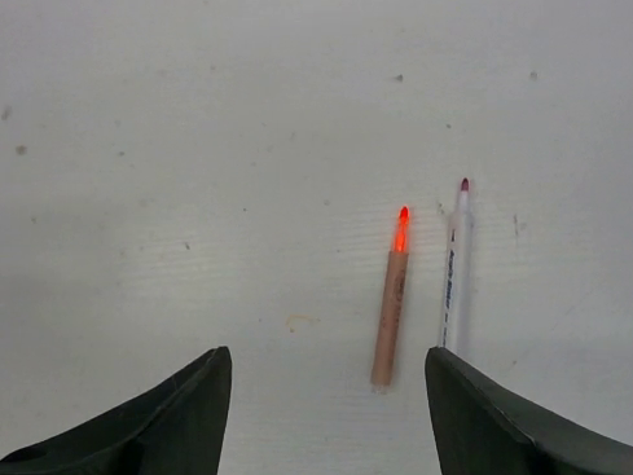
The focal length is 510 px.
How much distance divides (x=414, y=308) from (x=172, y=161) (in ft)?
0.57

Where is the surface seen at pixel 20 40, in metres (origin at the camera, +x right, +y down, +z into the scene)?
(-0.195, -0.129, 0.347)

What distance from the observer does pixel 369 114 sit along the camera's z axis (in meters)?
0.30

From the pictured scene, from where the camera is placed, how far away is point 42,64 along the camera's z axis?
343 millimetres

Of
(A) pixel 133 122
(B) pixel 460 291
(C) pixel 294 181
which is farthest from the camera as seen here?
(A) pixel 133 122

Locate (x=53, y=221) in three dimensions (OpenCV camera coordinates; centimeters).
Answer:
(-16.9, -1.0, 33.2)

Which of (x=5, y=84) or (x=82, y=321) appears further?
(x=5, y=84)

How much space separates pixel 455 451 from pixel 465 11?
26.5 cm

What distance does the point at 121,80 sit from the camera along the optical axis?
332mm

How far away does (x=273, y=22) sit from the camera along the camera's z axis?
319 mm

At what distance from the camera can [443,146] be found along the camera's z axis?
29.4 centimetres

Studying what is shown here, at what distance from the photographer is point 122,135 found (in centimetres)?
32.9

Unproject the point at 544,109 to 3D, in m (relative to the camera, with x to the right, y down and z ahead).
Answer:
(0.128, -0.072, 0.287)

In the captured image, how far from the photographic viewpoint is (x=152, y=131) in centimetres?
32.6

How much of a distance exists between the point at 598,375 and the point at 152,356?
10.24 inches

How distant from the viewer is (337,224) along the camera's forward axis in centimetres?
30.0

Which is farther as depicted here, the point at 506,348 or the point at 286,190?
the point at 286,190

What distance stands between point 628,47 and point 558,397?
19.8 centimetres

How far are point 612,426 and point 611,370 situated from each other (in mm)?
30

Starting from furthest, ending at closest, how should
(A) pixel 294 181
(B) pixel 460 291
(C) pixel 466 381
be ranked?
1. (A) pixel 294 181
2. (B) pixel 460 291
3. (C) pixel 466 381

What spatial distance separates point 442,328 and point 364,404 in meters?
0.06

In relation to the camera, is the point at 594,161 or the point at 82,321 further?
the point at 82,321

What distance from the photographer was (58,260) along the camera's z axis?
1.078 ft
